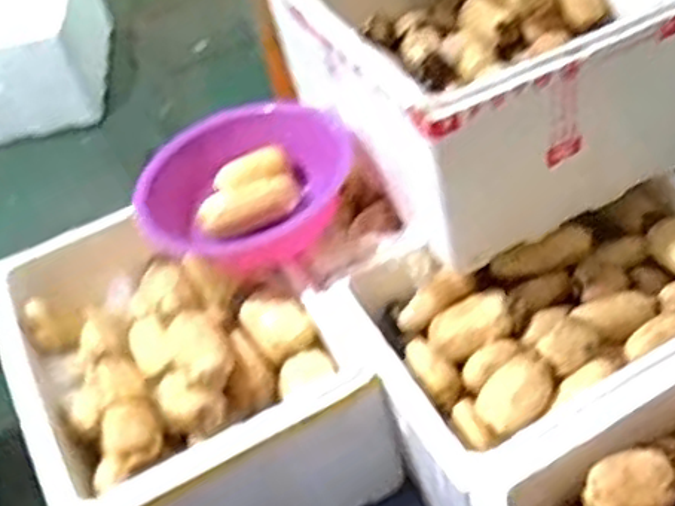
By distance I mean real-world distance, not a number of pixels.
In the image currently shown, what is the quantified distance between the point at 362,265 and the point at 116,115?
1.62m

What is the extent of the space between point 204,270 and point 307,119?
0.29m

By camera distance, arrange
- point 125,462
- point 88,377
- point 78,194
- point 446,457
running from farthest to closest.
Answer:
point 78,194 > point 88,377 > point 125,462 > point 446,457

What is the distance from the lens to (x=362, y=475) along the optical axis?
1.35 meters

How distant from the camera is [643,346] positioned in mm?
1170

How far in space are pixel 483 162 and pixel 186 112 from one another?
5.585 ft

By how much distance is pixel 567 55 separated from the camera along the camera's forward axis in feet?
3.66

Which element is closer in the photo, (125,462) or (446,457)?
(446,457)

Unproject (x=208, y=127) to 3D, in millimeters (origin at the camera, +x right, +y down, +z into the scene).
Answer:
(-195, -193, 1391)

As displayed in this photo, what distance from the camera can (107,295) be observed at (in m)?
1.59

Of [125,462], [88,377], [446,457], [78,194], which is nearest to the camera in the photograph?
[446,457]

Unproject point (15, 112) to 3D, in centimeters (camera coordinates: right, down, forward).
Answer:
(-87.3, -38.0, 254.9)

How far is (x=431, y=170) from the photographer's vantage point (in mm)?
1143

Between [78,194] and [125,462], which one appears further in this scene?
[78,194]

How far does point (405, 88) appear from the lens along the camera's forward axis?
44.36 inches

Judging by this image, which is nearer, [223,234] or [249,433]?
[249,433]

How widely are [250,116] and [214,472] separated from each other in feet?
1.81

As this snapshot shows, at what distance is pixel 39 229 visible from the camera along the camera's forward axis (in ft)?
8.83

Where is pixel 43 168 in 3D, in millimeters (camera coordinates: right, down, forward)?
(-849, -240, 2690)

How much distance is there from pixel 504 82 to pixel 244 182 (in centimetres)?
49.3

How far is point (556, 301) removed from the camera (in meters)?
1.36

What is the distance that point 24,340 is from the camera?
1.38 m

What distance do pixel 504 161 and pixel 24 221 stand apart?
1854 millimetres
